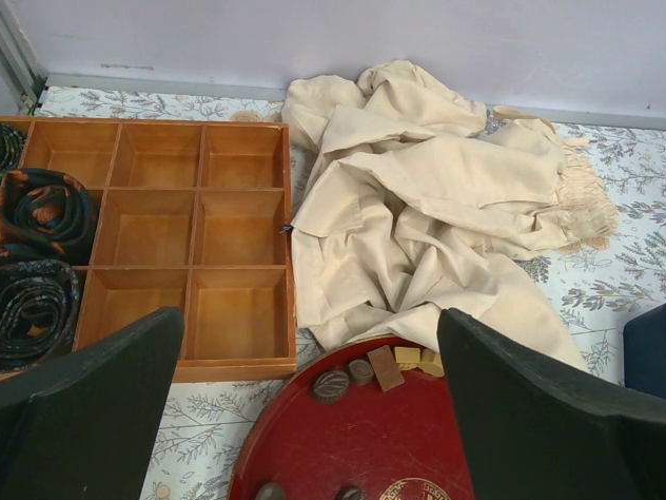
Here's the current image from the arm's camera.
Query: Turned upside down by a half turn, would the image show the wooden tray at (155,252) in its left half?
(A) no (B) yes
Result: A
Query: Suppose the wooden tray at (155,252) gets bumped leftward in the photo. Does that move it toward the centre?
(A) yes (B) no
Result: B
